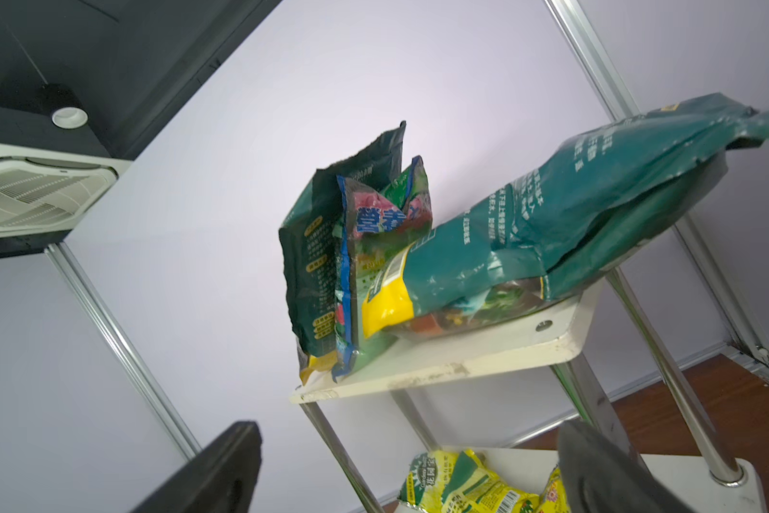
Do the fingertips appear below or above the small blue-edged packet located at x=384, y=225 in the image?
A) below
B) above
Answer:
A
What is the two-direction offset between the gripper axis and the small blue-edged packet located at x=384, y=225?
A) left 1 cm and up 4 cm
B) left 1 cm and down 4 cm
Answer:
B
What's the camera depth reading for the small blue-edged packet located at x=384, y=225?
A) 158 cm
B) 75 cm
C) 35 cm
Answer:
C
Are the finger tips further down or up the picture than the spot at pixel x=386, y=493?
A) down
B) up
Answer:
B
